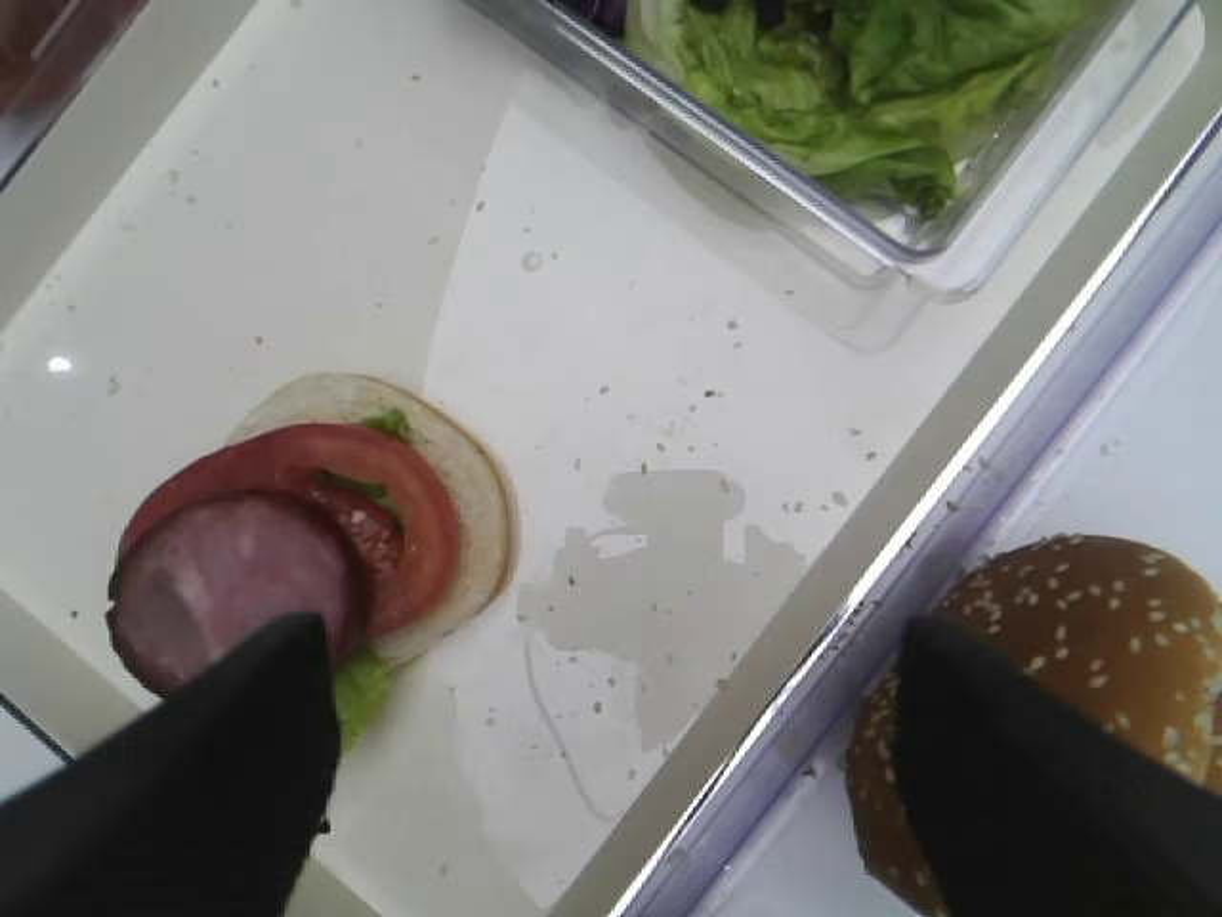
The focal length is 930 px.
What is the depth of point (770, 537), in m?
0.260
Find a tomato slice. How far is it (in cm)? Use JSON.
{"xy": [281, 459], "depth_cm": 24.4}
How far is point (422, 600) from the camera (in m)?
0.240
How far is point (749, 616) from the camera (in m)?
0.259
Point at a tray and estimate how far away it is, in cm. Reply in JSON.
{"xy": [951, 253], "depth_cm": 21.1}
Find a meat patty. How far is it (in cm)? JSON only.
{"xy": [243, 558], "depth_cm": 22.9}
